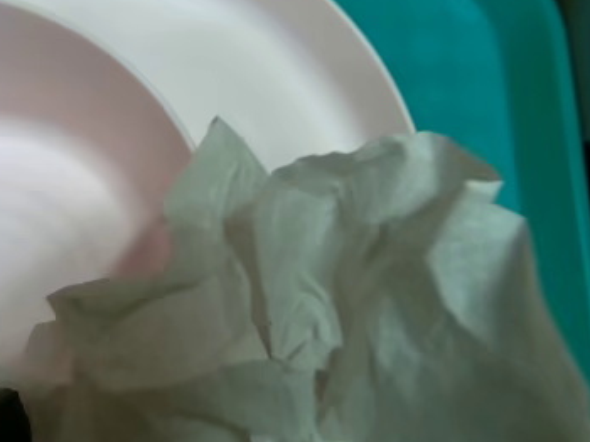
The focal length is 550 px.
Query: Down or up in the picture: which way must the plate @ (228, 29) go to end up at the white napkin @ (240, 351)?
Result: Down
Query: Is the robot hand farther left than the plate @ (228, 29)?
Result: No
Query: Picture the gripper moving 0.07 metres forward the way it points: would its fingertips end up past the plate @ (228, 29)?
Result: No
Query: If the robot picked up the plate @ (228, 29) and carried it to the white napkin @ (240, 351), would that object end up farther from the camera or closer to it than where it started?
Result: Closer
